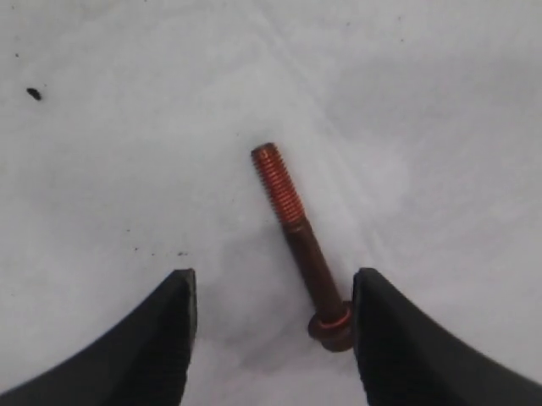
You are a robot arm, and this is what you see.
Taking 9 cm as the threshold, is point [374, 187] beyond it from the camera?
yes
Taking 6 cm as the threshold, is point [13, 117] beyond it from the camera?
yes
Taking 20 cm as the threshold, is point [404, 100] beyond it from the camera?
no
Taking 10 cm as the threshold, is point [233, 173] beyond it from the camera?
yes
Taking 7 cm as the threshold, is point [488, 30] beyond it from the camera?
yes
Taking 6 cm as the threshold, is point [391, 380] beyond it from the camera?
yes
